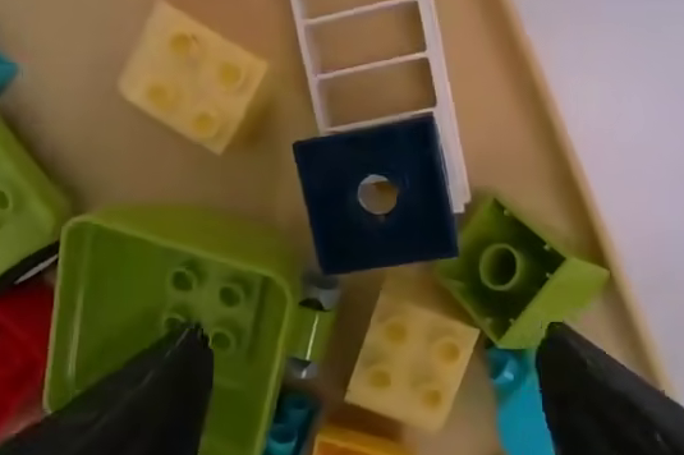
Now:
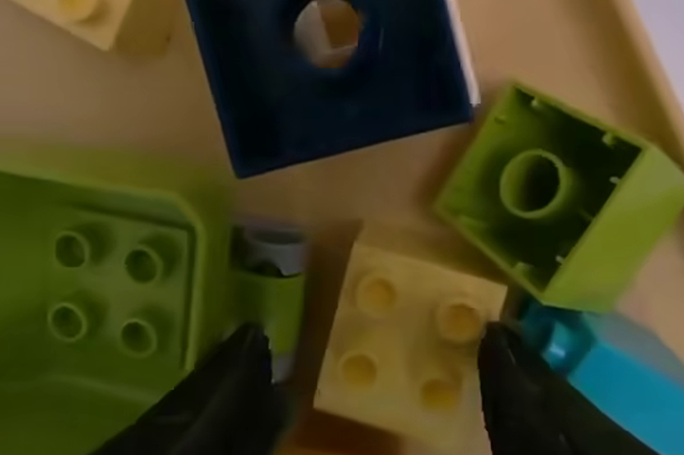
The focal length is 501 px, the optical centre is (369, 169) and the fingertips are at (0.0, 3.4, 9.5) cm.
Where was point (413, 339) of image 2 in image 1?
[415, 362]
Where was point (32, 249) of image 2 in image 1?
[154, 277]
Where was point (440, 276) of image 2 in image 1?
[435, 323]
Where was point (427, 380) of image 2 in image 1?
[424, 388]
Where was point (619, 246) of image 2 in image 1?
[551, 312]
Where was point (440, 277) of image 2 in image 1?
[435, 324]
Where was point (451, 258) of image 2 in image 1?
[444, 310]
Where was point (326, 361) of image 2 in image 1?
[356, 371]
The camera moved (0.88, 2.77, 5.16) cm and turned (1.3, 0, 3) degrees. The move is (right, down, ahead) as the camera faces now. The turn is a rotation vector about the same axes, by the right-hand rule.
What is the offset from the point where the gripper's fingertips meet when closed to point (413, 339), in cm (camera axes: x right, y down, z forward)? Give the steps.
Same point in image 1: (415, 362)
Lens distortion: small
Without the rotation = (415, 362) rotated by (-1.3, 0, -3) degrees = (426, 372)
Disparity in y = 372 - 339 = 33 px
Pixels from centre = 372 - 169 = 203 px
Depth = (focal length * move down - pixels from centre * move ahead) / disparity = (501 * 2.77 - 203 * 5.16) / 33 = (1387.77 - 1047.48) / 33 = 340.29 / 33 = 10.3 cm
Right of the camera = (x - centre x) * depth / focal length = (413 - 369) * 10.3 / 501 = 0.9 cm
Down from the camera = (y - centre y) * depth / focal length = (339 - 169) * 10.3 / 501 = 3.5 cm
From the fingertips = (right, down, depth) - fingertips = (0.9, 3.5, 10.3) - (0.0, 3.4, 9.5) = (0.9, 0.1, 0.8) cm
Between the fingers? maybe
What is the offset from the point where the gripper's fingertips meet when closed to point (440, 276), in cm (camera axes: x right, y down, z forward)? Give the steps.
Same point in image 1: (435, 323)
Lens distortion: small
Without the rotation = (435, 323) rotated by (-1.3, 0, -3) degrees = (444, 332)
Disparity in y = 332 - 276 = 56 px
Pixels from centre = 332 - 169 = 163 px
Depth = (focal length * move down - pixels from centre * move ahead) / disparity = (501 * 2.77 - 163 * 5.16) / 56 = (1387.77 - 841.08) / 56 = 546.69 / 56 = 9.8 cm
Right of the camera = (x - centre x) * depth / focal length = (440 - 369) * 9.8 / 501 = 1.4 cm
Down from the camera = (y - centre y) * depth / focal length = (276 - 169) * 9.8 / 501 = 2.1 cm
From the fingertips = (right, down, depth) - fingertips = (1.4, 2.1, 9.8) - (0.0, 3.4, 9.5) = (1.4, -1.3, 0.3) cm
Between the fingers? maybe
